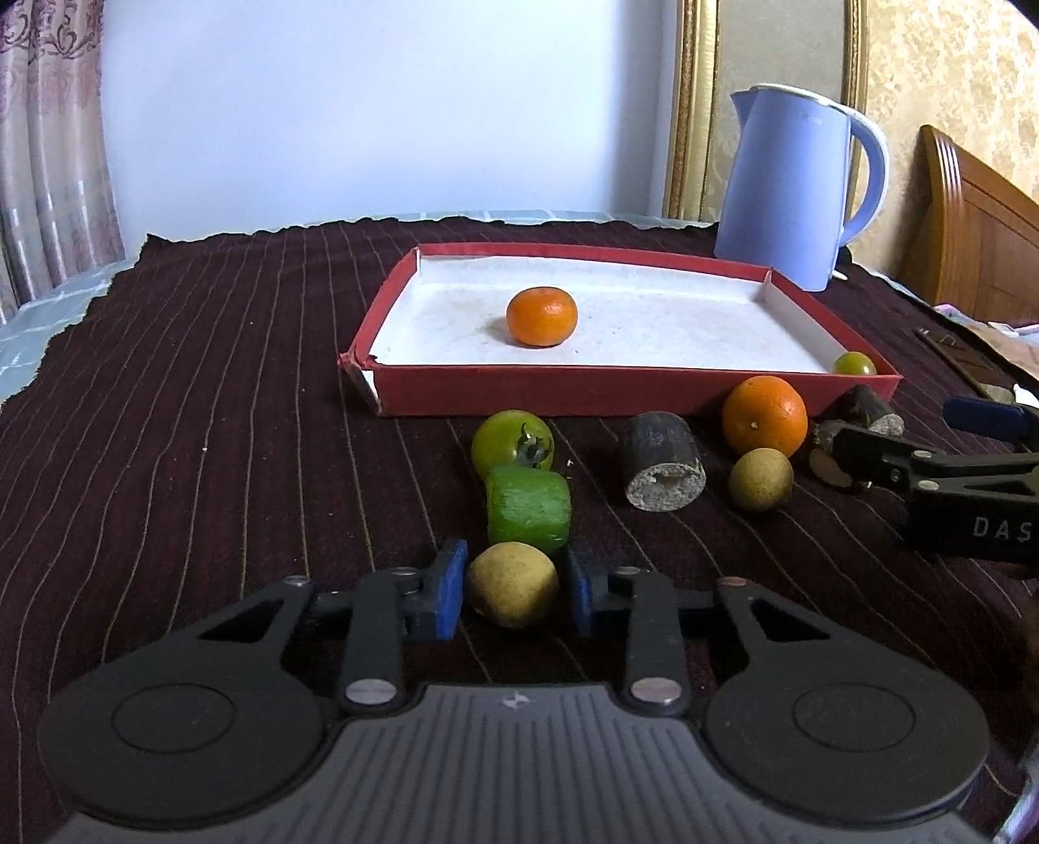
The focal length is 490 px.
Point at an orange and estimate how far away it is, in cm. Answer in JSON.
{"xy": [543, 315], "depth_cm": 28.6}
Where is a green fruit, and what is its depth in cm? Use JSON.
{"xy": [513, 437], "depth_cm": 18.4}
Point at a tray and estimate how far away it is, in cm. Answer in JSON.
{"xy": [669, 332], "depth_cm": 32.8}
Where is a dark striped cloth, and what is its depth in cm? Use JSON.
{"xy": [189, 452], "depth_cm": 20.5}
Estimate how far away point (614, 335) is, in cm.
31.9
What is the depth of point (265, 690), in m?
0.055
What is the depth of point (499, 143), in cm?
79.8
